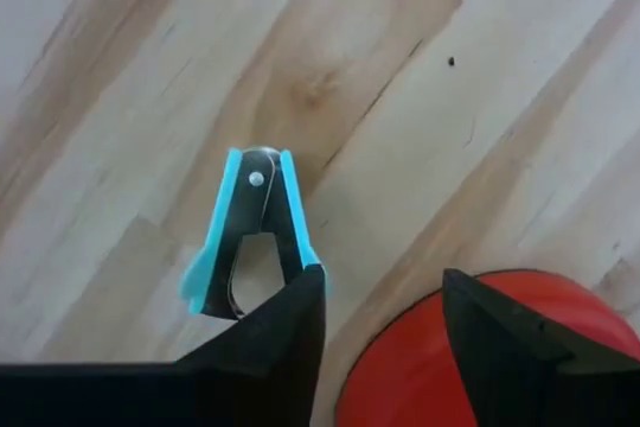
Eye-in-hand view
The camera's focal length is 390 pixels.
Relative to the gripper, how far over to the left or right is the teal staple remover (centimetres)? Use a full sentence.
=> The lateral shift required before the jaws line up with the teal staple remover is 3.8 cm left.
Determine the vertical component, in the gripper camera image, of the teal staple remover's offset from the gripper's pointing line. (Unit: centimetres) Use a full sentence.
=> For the arm to point straight at the teal staple remover, its up/down shift in the gripper's own frame is 1.9 cm up.
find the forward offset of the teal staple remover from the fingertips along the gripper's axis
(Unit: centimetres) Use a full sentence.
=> The remaining forward travel before the fingers are even with the teal staple remover is 1.5 cm.
